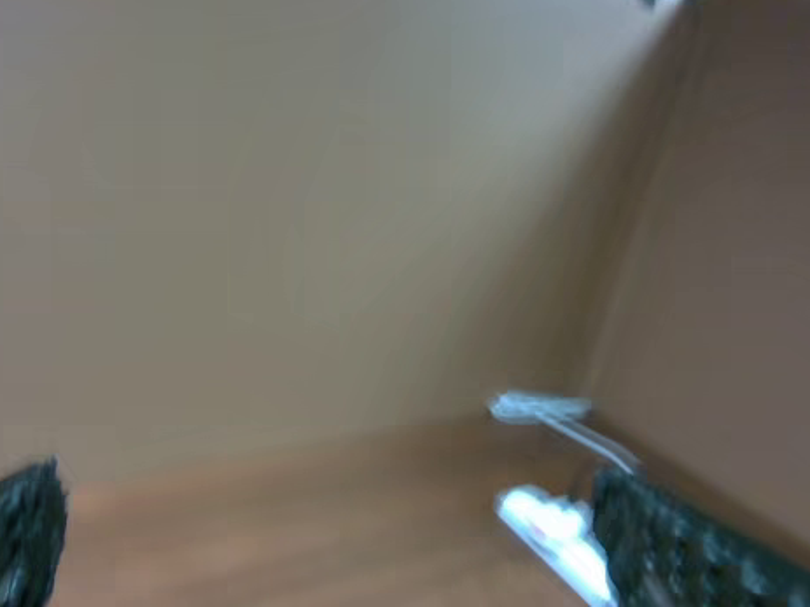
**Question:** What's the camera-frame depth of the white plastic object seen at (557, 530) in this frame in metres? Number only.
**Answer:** 0.686

